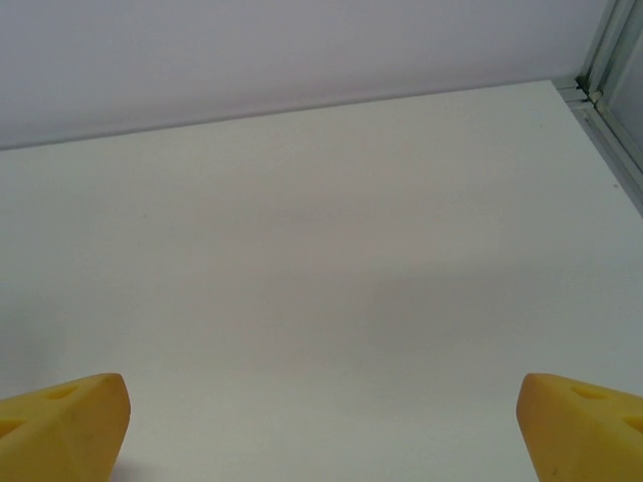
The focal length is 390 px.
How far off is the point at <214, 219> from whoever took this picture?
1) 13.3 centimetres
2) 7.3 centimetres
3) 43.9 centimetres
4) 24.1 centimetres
3)
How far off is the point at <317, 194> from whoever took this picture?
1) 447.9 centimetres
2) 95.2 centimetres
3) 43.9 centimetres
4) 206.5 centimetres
3)
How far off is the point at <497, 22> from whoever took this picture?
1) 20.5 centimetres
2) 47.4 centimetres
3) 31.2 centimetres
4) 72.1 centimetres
2)
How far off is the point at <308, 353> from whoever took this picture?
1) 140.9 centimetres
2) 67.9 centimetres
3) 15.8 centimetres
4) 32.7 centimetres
4)
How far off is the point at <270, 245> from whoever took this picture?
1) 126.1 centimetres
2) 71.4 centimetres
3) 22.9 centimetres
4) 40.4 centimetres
4)
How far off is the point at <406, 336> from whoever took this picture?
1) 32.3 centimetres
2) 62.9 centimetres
1)
